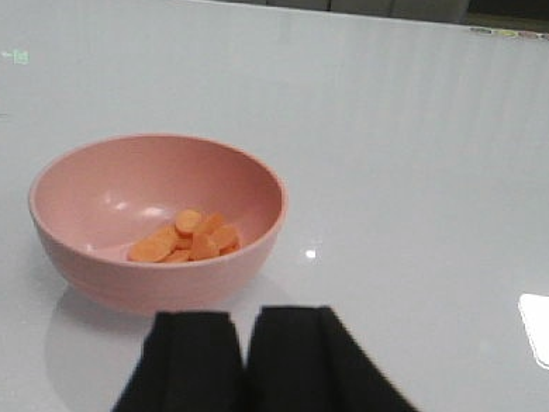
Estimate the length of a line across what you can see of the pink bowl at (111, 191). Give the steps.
Actual span ≈ 12.9 cm
Edge pixels: (37, 229), (283, 216)
Span in the image = √((283 - 37)² + (229 - 216)²) = 246 px
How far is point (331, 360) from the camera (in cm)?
9.7
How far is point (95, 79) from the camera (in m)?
0.64
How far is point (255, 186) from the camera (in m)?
0.41
